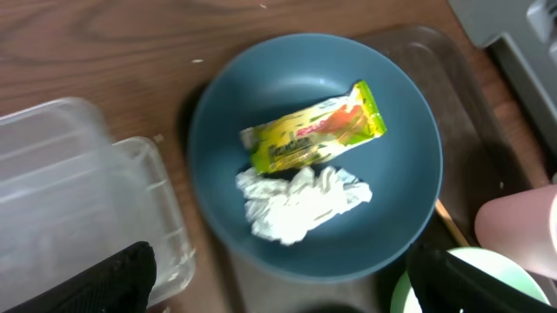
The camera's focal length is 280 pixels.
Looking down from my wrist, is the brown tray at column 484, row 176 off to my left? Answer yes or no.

No.

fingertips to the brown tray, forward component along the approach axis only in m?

0.175 m.

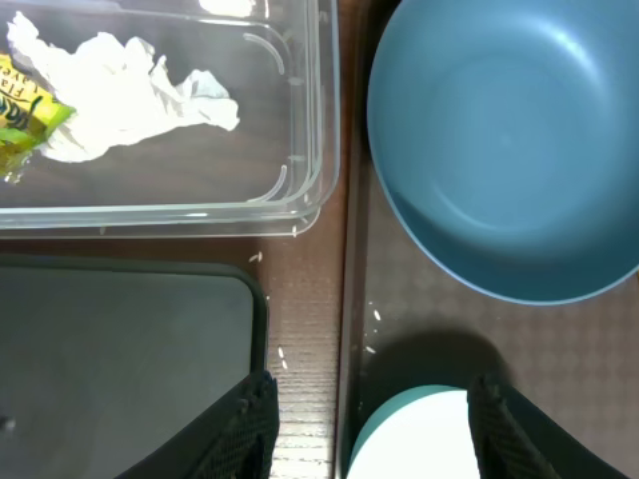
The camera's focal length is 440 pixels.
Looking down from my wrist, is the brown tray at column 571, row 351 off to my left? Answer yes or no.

No.

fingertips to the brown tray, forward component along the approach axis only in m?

0.163 m.

